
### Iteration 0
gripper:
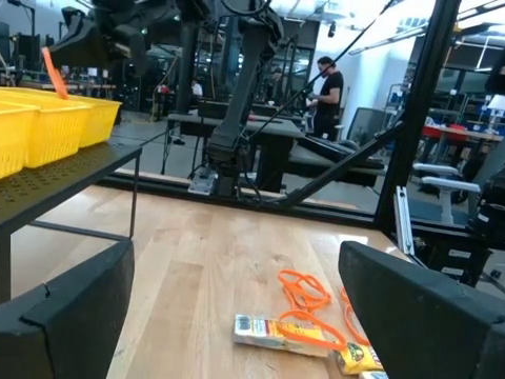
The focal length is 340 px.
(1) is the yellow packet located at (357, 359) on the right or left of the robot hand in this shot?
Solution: right

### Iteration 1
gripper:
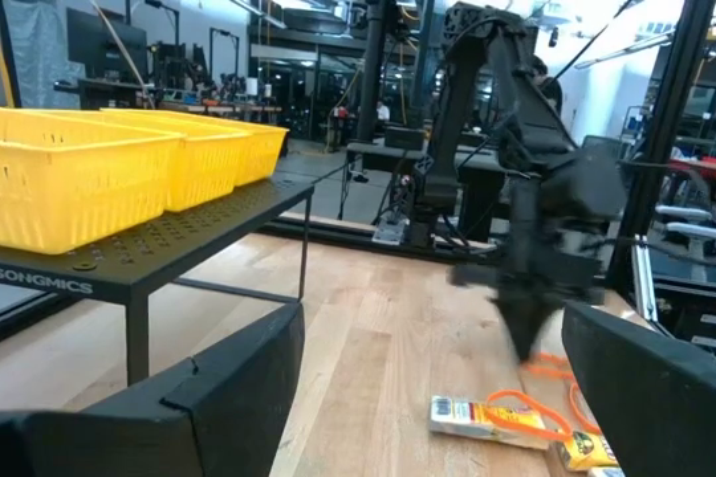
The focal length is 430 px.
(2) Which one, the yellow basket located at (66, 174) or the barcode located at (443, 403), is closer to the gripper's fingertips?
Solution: yellow basket
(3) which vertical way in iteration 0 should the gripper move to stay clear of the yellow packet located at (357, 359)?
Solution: up
